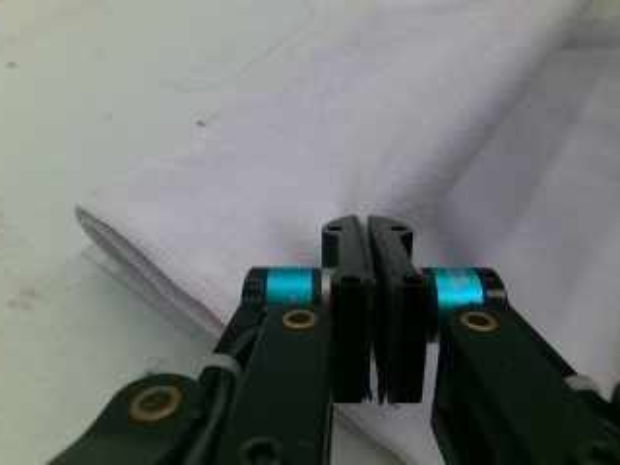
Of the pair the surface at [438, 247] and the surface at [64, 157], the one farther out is the surface at [64, 157].
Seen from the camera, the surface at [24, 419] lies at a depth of 15.4 cm.
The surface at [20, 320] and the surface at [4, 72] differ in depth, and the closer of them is the surface at [20, 320].
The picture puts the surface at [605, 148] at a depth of 23.4 cm.
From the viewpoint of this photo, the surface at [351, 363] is 8.2 cm away.
